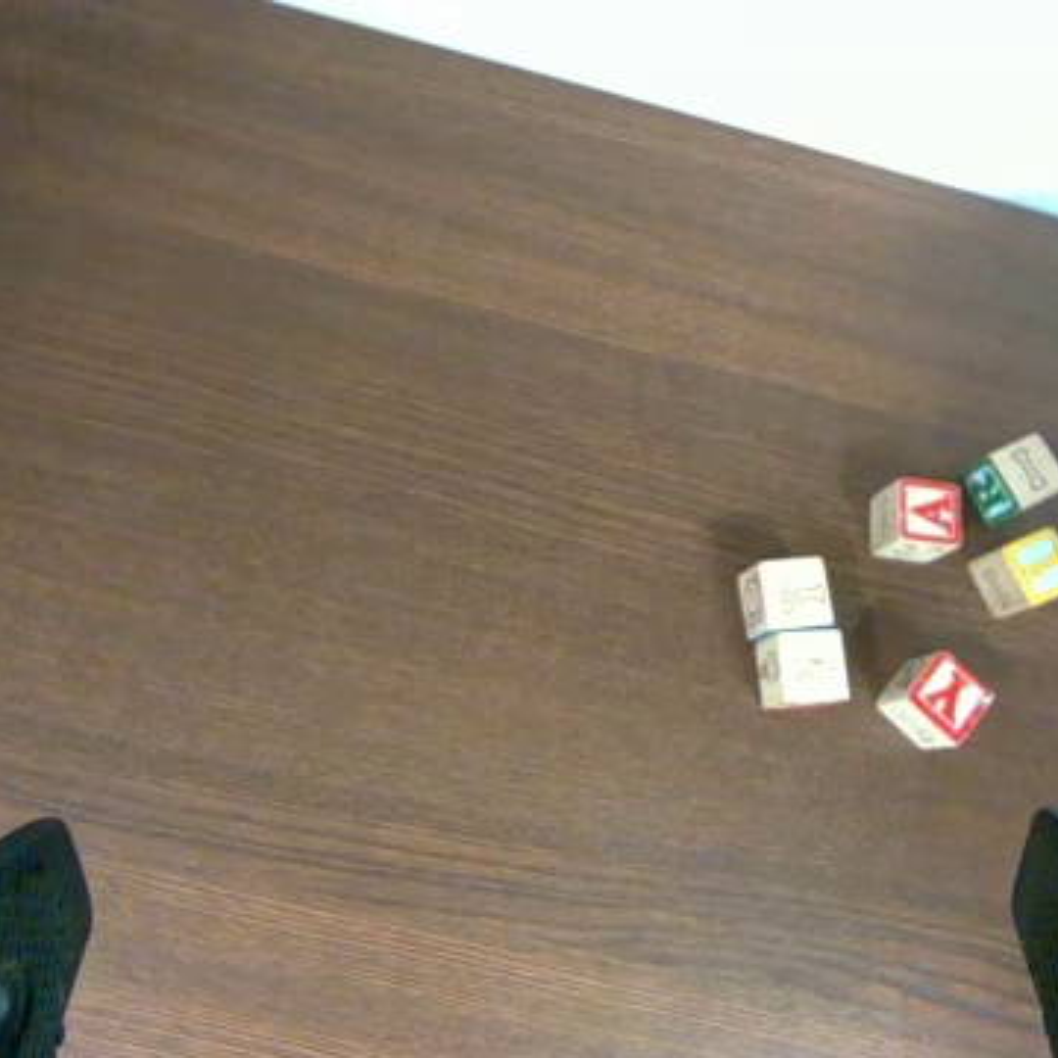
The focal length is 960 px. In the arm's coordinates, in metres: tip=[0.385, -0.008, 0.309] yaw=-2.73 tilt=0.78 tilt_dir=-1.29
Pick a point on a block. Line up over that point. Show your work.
Block: pixel (1021, 571)
Going straight down, the gripper lands at: (451, 845)
Error right in the picture ≈ 0.253 m
Error up in the picture ≈ 0.121 m
Picture right, in the arm's axes = (cos(yaw), sin(yaw)) = (cos(-2.73), sin(-2.73)) = (-0.916, -0.400)
Picture up, in the arm's axes = (-sin(yaw), cos(yaw)) = (0.400, -0.916)
Move = error right * picture right + error up * picture up = 0.253 * (-0.916, -0.400) + 0.121 * (0.400, -0.916) = (-0.183, -0.212) m
Target = tip + move = (0.385, -0.008) + (-0.183, -0.212) = (0.202, -0.220) m
Distance to move = sqrt((-0.183)^2 + (-0.212)^2) = 0.280 m
Already lined up (within 0.02 m)? 0.280 >= 0.02, so no
